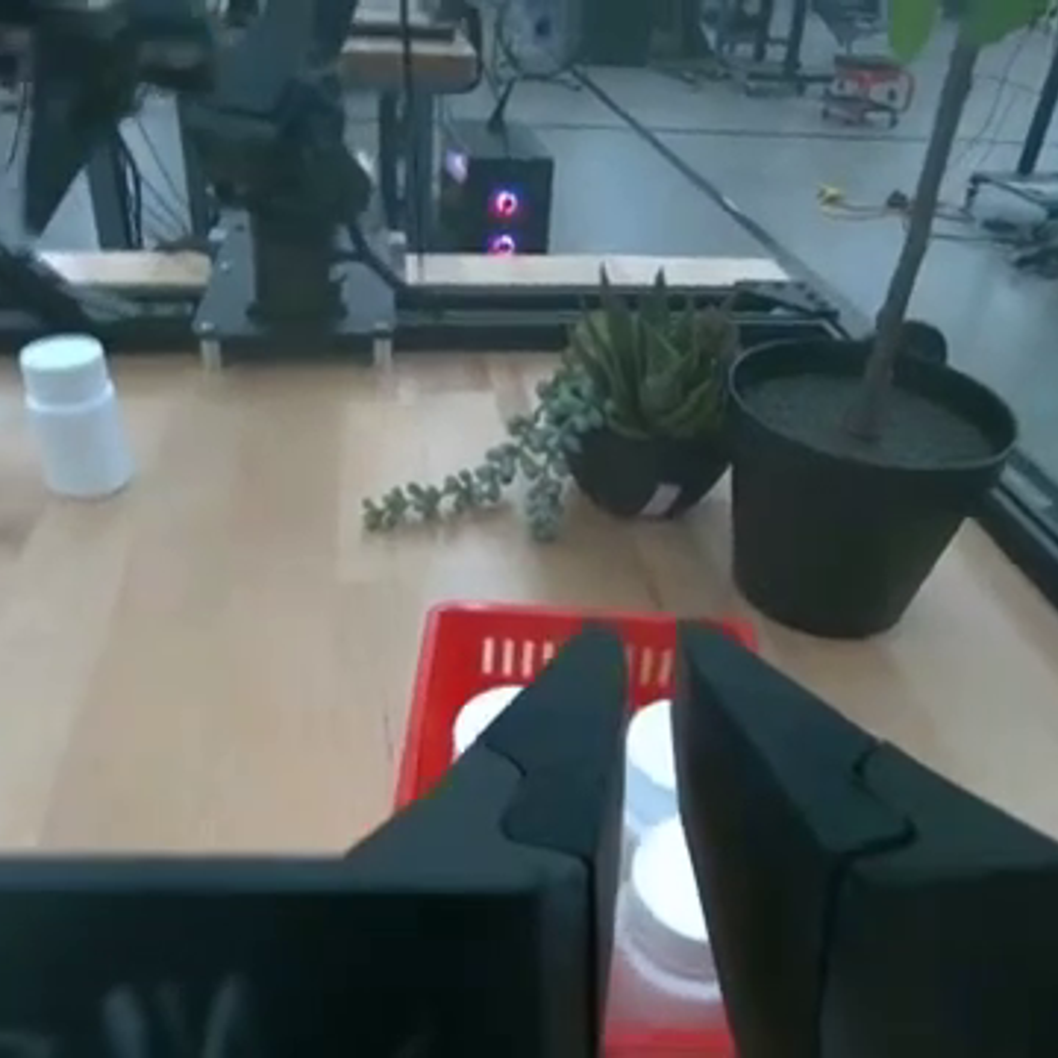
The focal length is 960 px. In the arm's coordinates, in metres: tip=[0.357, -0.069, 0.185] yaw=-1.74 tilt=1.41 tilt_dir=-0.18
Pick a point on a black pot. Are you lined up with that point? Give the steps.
Black pot: at (847, 524)
Where the gripper would land, going straight down: below the picture
Offset right in the picture ≈ 0.113 m
Offset up in the picture ≈ 0.246 m
Picture right, in the arm's axes = (cos(yaw), sin(yaw)) = (cos(-1.74), sin(-1.74)) = (-0.168, -0.986)
Picture up, in the arm's axes = (-sin(yaw), cos(yaw)) = (0.986, -0.168)
Move = offset right · picture right + offset up · picture up = 0.113 · (-0.168, -0.986) + 0.246 · (0.986, -0.168) = (0.224, -0.153) m
Goal = tip + move = (0.357, -0.069) + (0.224, -0.153) = (0.581, -0.222) m
Length of the move = √(0.224² + (-0.153)²) = 0.271 m
Lined up (within 0.02 m)? 0.271 ≥ 0.02, so no
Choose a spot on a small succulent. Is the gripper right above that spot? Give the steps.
Small succulent: at (639, 377)
Where the gripper would land, going straight down: below the picture
Offset right in the picture ≈ 0.033 m
Offset up in the picture ≈ 0.329 m
Picture right, in the arm's axes = (cos(yaw), sin(yaw)) = (cos(-1.74), sin(-1.74)) = (-0.168, -0.986)
Picture up, in the arm's axes = (-sin(yaw), cos(yaw)) = (0.986, -0.168)
Move = offset right · picture right + offset up · picture up = 0.033 · (-0.168, -0.986) + 0.329 · (0.986, -0.168) = (0.319, -0.088) m
Goal = tip + move = (0.357, -0.069) + (0.319, -0.088) = (0.676, -0.157) m
Length of the move = √(0.319² + (-0.088)²) = 0.331 m
Lined up (within 0.02 m)? 0.331 ≥ 0.02, so no
